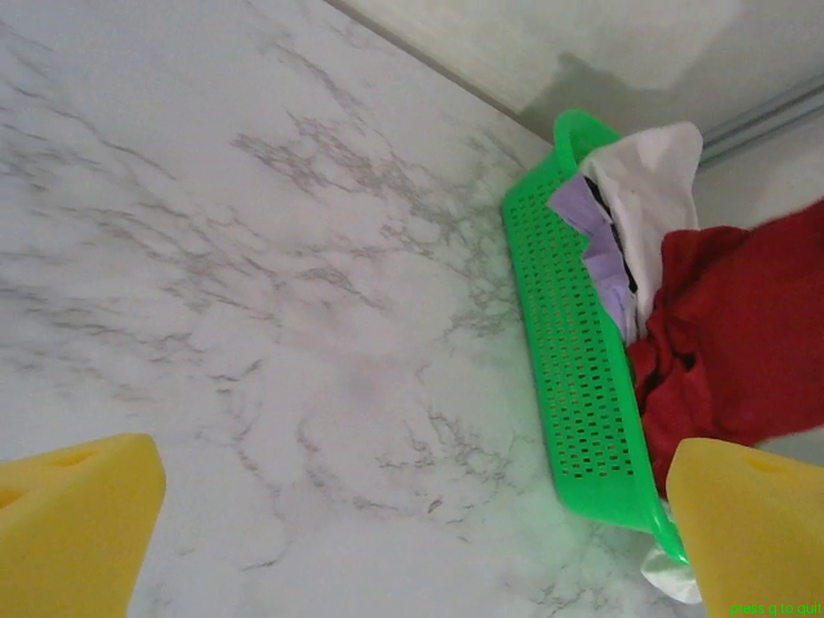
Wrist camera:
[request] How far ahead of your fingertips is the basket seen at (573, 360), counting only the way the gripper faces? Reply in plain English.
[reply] 10.0 inches from the fingertips.
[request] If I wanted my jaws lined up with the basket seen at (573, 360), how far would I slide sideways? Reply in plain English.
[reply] 4.8 inches to the right or so.
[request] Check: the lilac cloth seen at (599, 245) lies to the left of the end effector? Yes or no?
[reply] no
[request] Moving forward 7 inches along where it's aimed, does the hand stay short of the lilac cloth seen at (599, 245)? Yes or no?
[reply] yes
